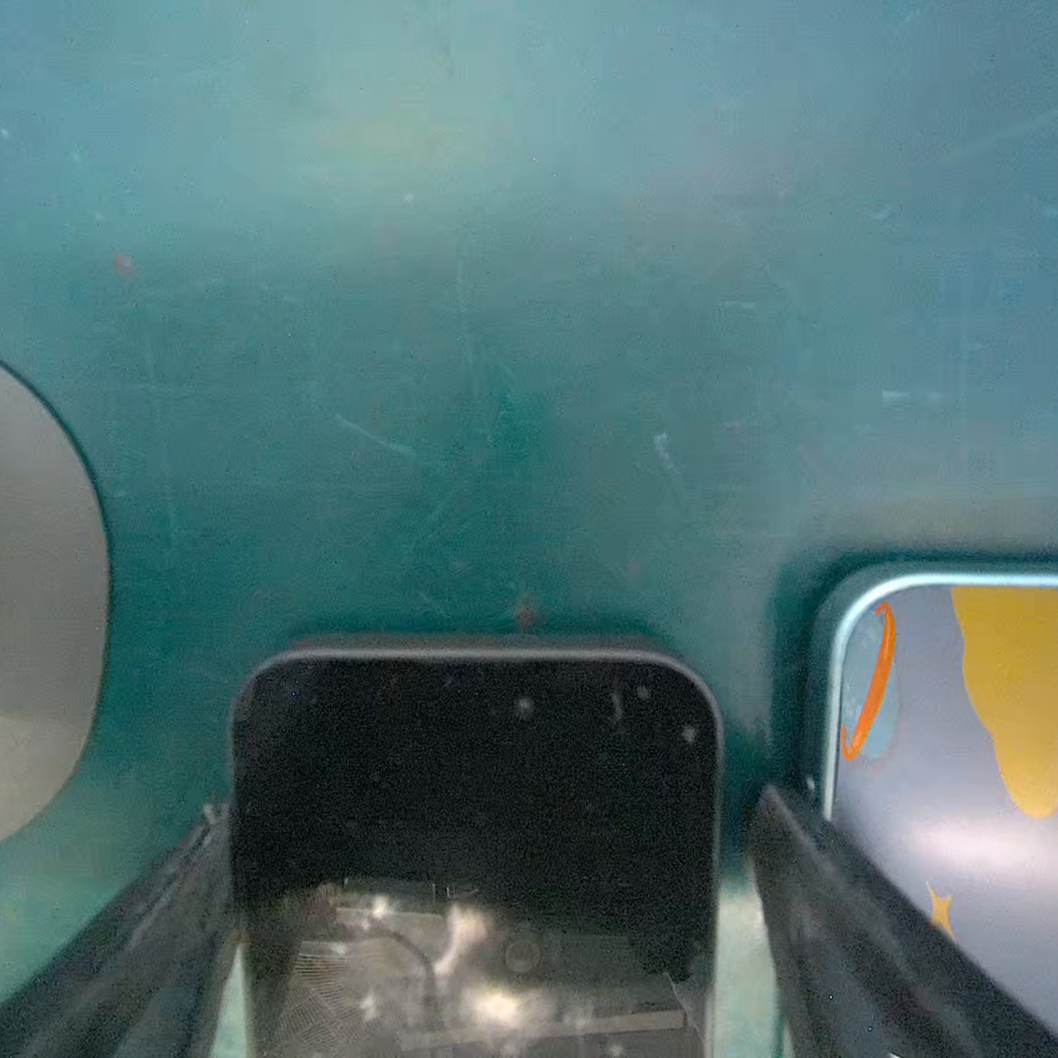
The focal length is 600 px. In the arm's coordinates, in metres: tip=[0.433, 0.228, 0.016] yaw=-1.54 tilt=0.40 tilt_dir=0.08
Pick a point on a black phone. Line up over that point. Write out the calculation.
Black phone: at (477, 790)
Going straight down, the gripper lands at: (485, 823)
Offset right in the picture ≈ -0.001 m
Offset up in the picture ≈ 0.010 m
Picture right, in the arm's axes = (cos(yaw), sin(yaw)) = (cos(-1.54), sin(-1.54)) = (0.031, -1.000)
Picture up, in the arm's axes = (-sin(yaw), cos(yaw)) = (1.000, 0.031)
Move = offset right * picture right + offset up * picture up = -0.001 * (0.031, -1.000) + 0.010 * (1.000, 0.031) = (0.010, 0.001) m
Goal = tip + move = (0.433, 0.228) + (0.010, 0.001) = (0.443, 0.229) m
Distance to move = sqrt(0.010^2 + 0.001^2) = 0.010 m
Lined up already (within 0.02 m)? 0.010 < 0.02, so yes
